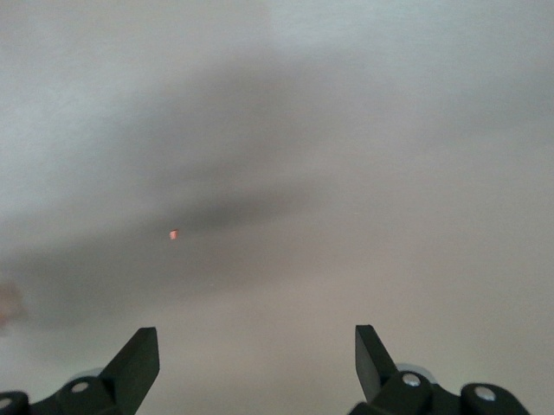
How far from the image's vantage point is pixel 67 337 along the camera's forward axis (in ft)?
1.692

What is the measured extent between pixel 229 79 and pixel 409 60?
0.166 m

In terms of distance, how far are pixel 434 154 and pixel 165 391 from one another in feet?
1.787

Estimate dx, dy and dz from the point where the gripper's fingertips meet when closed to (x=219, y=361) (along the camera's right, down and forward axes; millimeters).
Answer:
(-80, 174, 344)

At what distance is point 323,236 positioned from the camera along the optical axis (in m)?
0.390

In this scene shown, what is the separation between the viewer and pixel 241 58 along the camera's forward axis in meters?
0.311

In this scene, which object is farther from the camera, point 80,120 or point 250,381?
point 250,381

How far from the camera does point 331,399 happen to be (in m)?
0.523

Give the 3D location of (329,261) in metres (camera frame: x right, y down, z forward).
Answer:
(0.061, 0.064, 0.405)

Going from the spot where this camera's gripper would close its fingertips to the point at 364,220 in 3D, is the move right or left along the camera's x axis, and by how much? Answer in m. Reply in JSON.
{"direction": "right", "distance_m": 0.107}

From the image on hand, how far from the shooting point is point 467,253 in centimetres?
38.2

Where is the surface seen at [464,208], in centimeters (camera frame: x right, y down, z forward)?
(19.8, 0.0, 35.7)

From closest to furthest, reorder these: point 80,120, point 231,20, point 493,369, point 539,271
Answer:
point 231,20, point 80,120, point 539,271, point 493,369

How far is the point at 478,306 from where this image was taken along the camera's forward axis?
41.4 cm

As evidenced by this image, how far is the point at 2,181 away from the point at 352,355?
19.92 inches

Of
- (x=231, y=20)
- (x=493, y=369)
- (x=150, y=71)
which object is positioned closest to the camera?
(x=231, y=20)

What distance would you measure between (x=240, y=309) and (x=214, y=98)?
10.86 inches

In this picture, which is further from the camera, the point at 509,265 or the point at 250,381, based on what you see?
the point at 250,381

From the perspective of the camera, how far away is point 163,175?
374 millimetres

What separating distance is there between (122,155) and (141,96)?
0.072m

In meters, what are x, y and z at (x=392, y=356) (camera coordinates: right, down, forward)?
(0.159, 0.208, 0.467)

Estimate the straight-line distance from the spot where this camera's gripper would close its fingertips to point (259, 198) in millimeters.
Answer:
224

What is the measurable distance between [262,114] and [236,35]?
74 mm

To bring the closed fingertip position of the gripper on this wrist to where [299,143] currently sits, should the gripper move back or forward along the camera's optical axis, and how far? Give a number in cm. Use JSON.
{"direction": "forward", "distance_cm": 17.9}

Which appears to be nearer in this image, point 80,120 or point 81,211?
point 80,120

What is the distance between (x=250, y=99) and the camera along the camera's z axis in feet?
1.074

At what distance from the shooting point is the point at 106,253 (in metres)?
0.433
